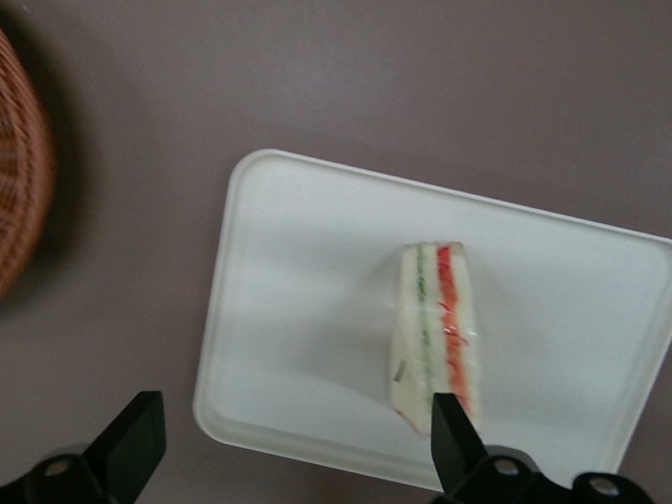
Operator: How far is the tray seen at <297, 282> from where the picture was taken? (Unit: centimetres) A rough figure will do. Answer in JSON.
Robot: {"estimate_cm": 38}
Operator: Pick the nearer of the spot at <422, 281> and the spot at <435, 423>. Answer in JSON.
Robot: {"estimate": "spot at <435, 423>"}
Operator: Camera-to-sandwich seen at <431, 327> range? (Unit: centimetres) A rough figure will do. Answer in JSON.
Robot: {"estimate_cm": 35}
Operator: If you stretched a string from the sandwich seen at <431, 327> straight to the tray seen at <297, 282>, how long would it be? (Unit: centimetres) A rough figure will do. Answer in JSON.
Robot: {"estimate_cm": 12}
Operator: Along the viewing direction, how far away is the spot at <141, 289>? (Unit: centimetres) A rough figure will do. Answer in JSON.
Robot: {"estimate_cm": 39}
